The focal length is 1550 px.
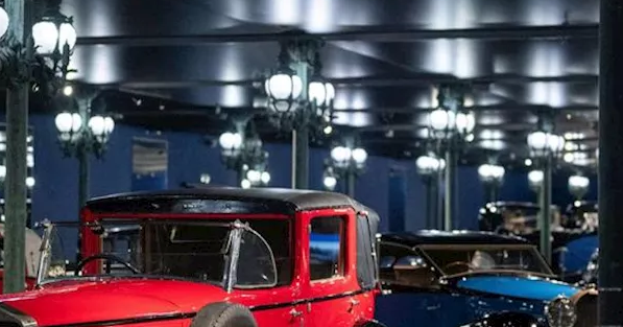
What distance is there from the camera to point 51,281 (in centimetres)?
942

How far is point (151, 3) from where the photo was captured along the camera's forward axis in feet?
58.2

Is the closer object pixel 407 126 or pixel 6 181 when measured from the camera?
pixel 6 181

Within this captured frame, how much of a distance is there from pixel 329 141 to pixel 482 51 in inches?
732

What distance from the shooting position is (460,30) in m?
19.3

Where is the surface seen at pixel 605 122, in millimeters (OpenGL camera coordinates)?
(1238, 172, -6482)

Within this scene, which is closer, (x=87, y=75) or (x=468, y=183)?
(x=87, y=75)

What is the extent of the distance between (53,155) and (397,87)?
10281 millimetres

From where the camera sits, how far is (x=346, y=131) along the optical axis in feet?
129

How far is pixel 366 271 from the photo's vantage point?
11070 millimetres

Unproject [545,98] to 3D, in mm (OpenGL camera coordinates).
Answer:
(4466, 1237, -29479)

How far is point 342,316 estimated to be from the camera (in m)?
10.5

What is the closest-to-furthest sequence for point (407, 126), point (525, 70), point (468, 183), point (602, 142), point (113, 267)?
point (602, 142), point (113, 267), point (525, 70), point (407, 126), point (468, 183)

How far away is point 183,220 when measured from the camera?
9806 mm

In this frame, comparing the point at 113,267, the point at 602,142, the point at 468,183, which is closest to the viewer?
the point at 602,142

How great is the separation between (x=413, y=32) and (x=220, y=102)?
41.2 feet

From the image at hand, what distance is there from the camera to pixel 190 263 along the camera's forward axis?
380 inches

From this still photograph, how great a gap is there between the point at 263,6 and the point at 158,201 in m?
8.11

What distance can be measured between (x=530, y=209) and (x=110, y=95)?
14341 mm

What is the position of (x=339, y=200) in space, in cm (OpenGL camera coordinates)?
(20, -26, -1081)

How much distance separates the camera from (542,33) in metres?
19.0

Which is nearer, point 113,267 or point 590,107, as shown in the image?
point 113,267

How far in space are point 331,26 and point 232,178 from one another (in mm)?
25853
